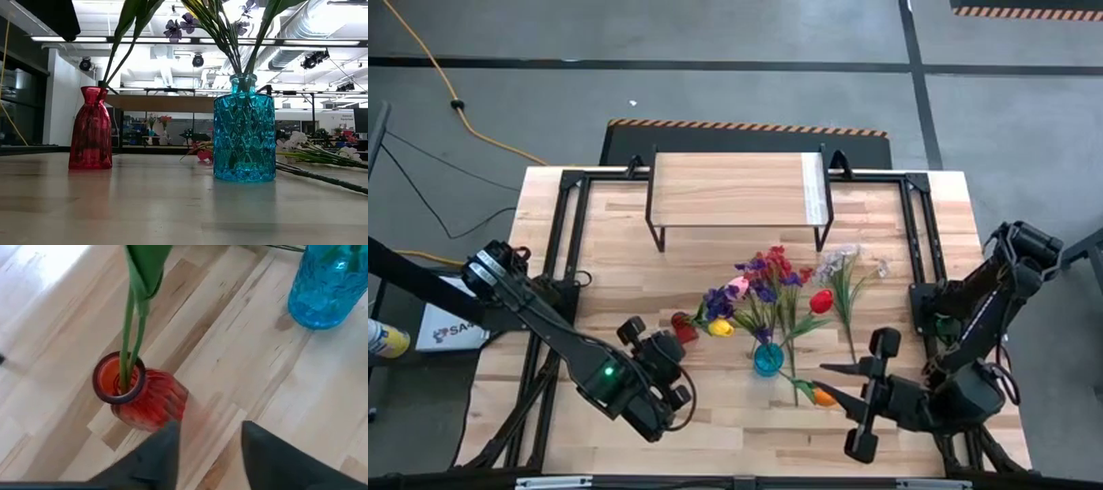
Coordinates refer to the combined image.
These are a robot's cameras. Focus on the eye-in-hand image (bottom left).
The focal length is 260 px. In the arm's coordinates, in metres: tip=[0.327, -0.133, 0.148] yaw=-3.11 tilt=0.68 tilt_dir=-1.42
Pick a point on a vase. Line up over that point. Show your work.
Vase: pixel (137, 395)
Going straight down, the gripper lands at: (216, 456)
Offset right in the image ≈ -0.050 m
Offset up in the image ≈ 0.034 m
Image right, in the arm's axes = (cos(yaw), sin(yaw)) = (cos(-3.11), sin(-3.11)) = (-1.000, -0.032)
Image up, in the arm's axes = (-sin(yaw), cos(yaw)) = (0.032, -1.000)
Move = offset right * image right + offset up * image up = -0.050 * (-1.000, -0.032) + 0.034 * (0.032, -1.000) = (0.051, -0.032) m
Goal = tip + move = (0.327, -0.133) + (0.051, -0.032) = (0.378, -0.165) m
Distance to move = sqrt(0.051^2 + (-0.032)^2) = 0.060 m
Lined up before the move (within 0.02 m)? 0.060 >= 0.02, so no
